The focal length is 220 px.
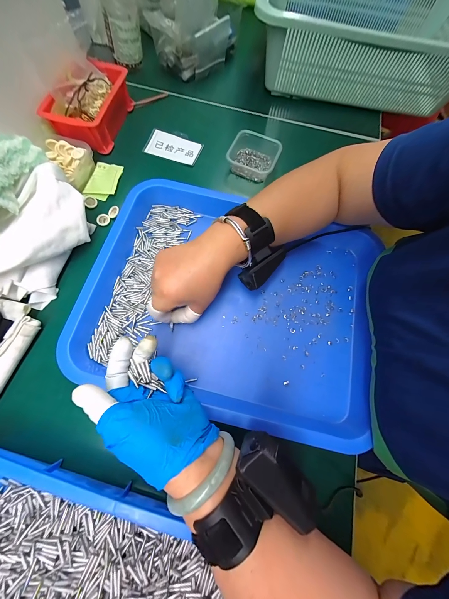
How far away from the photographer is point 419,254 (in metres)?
0.223

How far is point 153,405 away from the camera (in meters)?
0.184

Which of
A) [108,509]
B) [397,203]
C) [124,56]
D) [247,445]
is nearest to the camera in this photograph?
[247,445]

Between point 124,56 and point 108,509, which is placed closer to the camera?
point 108,509

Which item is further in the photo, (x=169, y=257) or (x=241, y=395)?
(x=241, y=395)

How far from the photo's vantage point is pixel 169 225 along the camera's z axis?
0.345m

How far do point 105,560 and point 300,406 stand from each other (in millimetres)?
240

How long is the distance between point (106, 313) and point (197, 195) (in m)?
0.216

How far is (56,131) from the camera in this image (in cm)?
35.7

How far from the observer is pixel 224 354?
0.957ft

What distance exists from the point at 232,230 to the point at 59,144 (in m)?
0.328

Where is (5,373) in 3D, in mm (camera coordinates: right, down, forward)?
(-257, 87, 260)

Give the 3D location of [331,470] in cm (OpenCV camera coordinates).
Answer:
(12.5, 20.0, 25.9)

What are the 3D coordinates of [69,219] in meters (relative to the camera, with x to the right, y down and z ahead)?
(-0.202, -0.104, 0.290)

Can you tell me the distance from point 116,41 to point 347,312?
640mm

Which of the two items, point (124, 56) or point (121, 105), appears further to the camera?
point (124, 56)

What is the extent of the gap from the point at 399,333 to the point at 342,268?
148 millimetres

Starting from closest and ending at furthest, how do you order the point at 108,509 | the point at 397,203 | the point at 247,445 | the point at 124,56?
the point at 247,445 < the point at 108,509 < the point at 397,203 < the point at 124,56

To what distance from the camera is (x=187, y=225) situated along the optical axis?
0.349 meters

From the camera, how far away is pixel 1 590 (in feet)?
0.630

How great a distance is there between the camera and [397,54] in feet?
1.210

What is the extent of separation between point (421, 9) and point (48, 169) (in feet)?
2.818

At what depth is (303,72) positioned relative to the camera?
0.418 m
